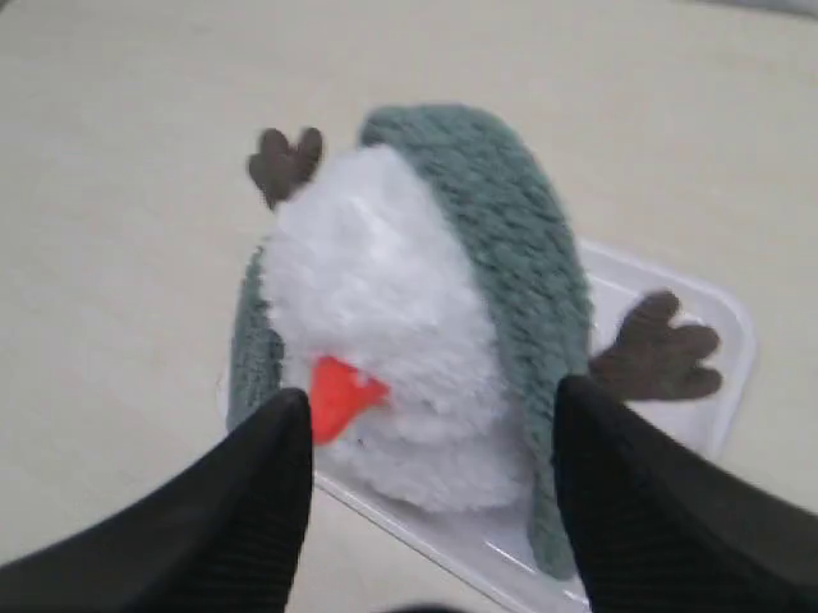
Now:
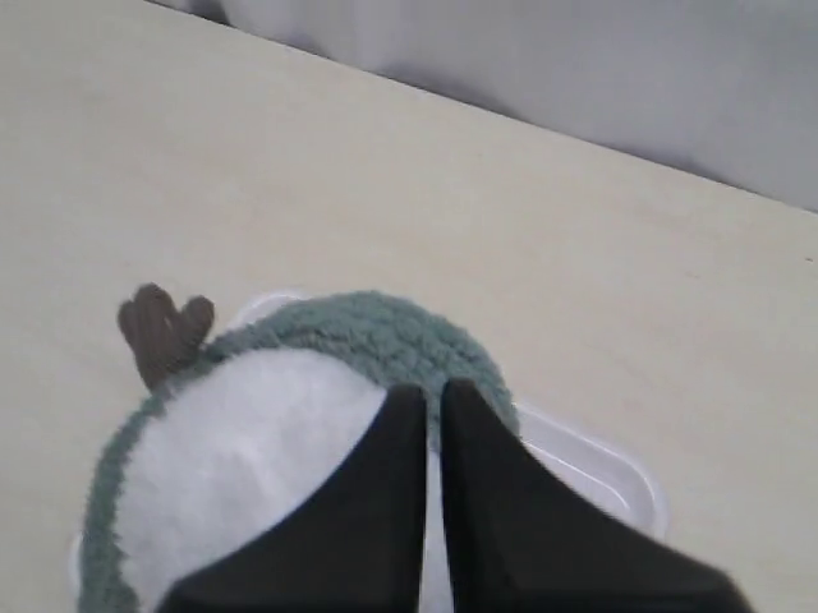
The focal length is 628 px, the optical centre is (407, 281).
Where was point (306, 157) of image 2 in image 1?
[398, 55]
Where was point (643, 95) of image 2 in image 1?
out of view
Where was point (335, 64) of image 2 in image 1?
out of view
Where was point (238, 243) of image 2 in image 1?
[342, 136]
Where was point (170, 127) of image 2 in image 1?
[275, 42]
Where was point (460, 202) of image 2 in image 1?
[548, 79]
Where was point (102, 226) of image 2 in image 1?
[226, 133]
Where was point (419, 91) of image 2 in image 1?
out of view
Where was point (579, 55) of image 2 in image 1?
out of view
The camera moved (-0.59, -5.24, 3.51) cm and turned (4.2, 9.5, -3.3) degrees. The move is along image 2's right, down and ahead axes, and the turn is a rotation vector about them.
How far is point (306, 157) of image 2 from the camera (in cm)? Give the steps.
In image 1: (398, 55)
Lens distortion: small
With the camera's turn undone = (398, 55) rotated by (-4.2, -9.5, 3.3) degrees = (306, 100)
Disparity in y = 100 - 157 = -57 px
Pixels from centre = 100 - 281 = -181 px
Depth = (focal length * move down - pixels from centre * move ahead) / disparity = (628 * (-5.24) - (-181) * 3.51) / (-57) = (-3290.72 - (-635.31)) / (-57) = -2655.41 / (-57) = 46.6 cm
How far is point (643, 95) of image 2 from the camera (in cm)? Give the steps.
In image 1: out of view, so can't triangulate
Depth ~ 43.6 cm
